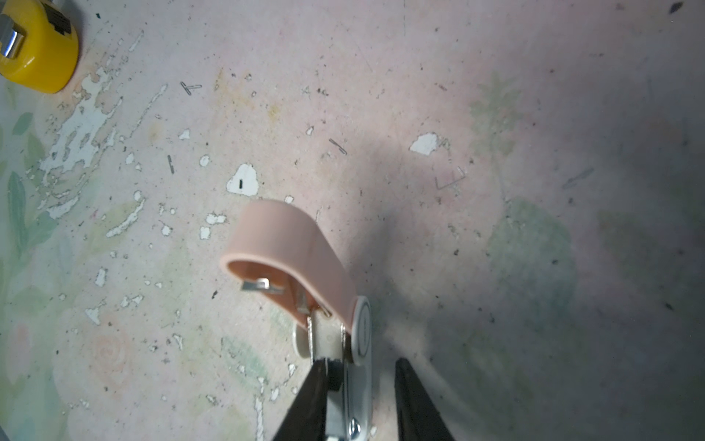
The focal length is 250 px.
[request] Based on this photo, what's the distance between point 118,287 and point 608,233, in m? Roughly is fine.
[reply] Roughly 0.27 metres in a straight line.
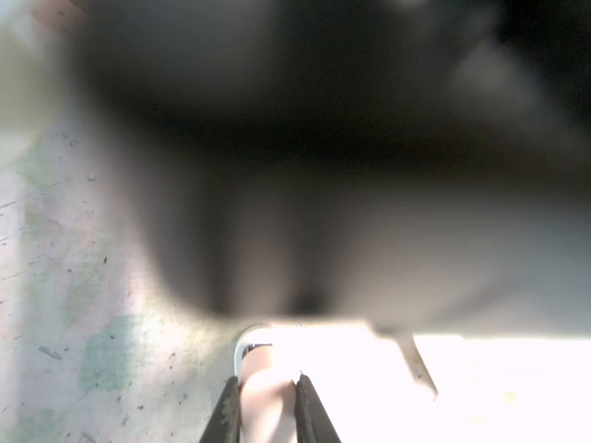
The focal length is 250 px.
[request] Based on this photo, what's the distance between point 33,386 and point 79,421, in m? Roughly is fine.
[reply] Roughly 0.03 metres in a straight line.
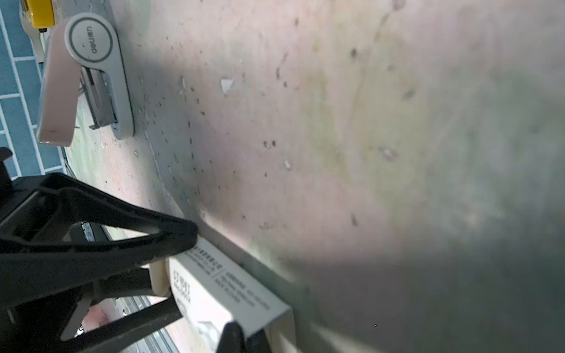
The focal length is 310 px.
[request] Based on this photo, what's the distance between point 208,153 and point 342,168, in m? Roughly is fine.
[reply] Roughly 0.06 metres in a straight line.
